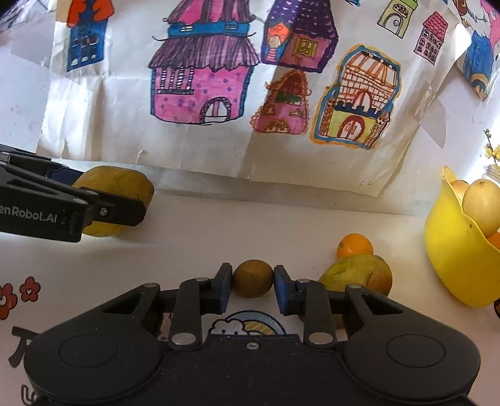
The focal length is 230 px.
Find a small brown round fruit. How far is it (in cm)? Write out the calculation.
Location: (253, 278)
Edge pixels: (253, 259), (253, 298)
Size in pixels = 298 - 259 = 39 px
Real size ≈ 2.5 cm
Depth = focal length · real size / size in pixels = 230 · 2.5 / 39 = 14.7 cm
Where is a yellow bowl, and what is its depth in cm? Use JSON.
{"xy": [449, 249], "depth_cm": 19.4}
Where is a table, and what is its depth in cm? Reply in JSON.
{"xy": [219, 237], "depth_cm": 19.4}
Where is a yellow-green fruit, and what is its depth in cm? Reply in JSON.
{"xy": [359, 274], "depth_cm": 13.9}
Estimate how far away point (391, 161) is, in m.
0.23
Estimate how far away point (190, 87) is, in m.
0.15
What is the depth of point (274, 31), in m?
0.13
